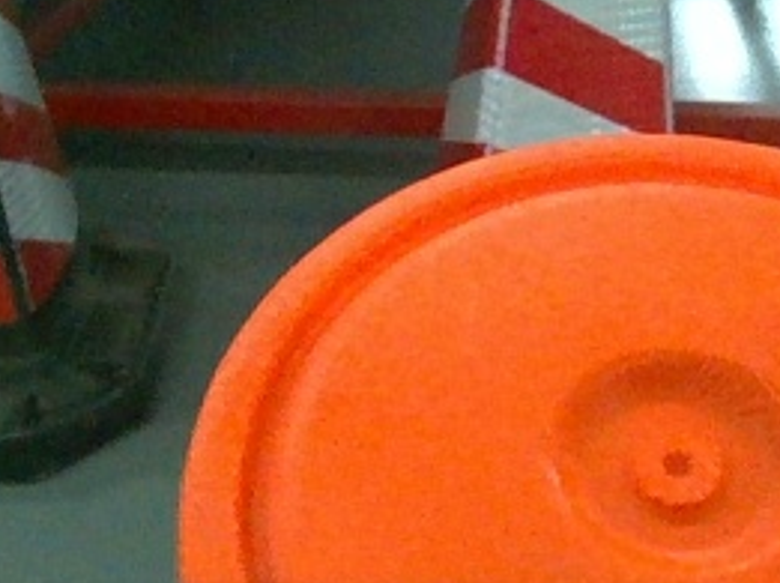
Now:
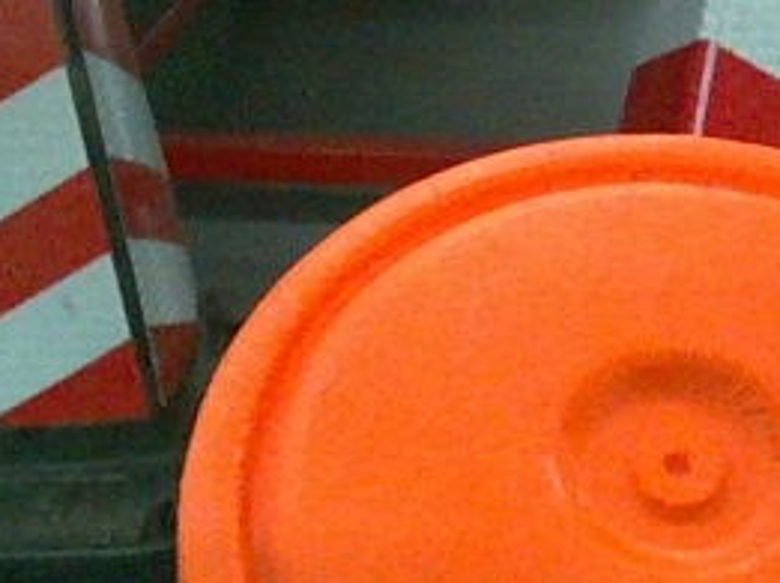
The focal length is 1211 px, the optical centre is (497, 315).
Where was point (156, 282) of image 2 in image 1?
[25, 201]
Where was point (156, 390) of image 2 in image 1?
[24, 297]
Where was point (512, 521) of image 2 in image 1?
moved
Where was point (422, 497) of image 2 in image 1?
moved
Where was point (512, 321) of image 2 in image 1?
moved
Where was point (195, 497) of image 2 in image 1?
on the gripper
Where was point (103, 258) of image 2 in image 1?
out of view
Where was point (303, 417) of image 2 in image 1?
moved
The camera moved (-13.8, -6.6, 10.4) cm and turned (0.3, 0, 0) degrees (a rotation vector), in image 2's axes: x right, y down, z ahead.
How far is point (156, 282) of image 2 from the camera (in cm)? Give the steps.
Same point in image 1: (25, 201)
Lens distortion: small
With the camera's turn undone = (25, 201) rotated by (-0.3, 0, 0) degrees = (25, 207)
Shift in x = 25 - 156 = -131 px
Pixels from centre = 25 - 497 = -472 px
Depth = (focal length · move right - pixels from centre · move ahead) / shift = (1211 · (-13.8) - (-472) · 10.4) / (-131) = (-16711.8 - (-4908.8)) / (-131) = -11803 / (-131) = 90.1 cm
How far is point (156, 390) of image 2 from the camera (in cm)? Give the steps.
Same point in image 1: (24, 297)
Lens distortion: small
With the camera's turn undone = (24, 297) rotated by (-0.3, 0, 0) degrees = (24, 303)
Shift in x = 24 - 156 = -132 px
Pixels from centre = 24 - 497 = -473 px
Depth = (focal length · move right - pixels from centre · move ahead) / shift = (1211 · (-13.8) - (-473) · 10.4) / (-132) = (-16711.8 - (-4919.2)) / (-132) = -11792.6 / (-132) = 89.3 cm
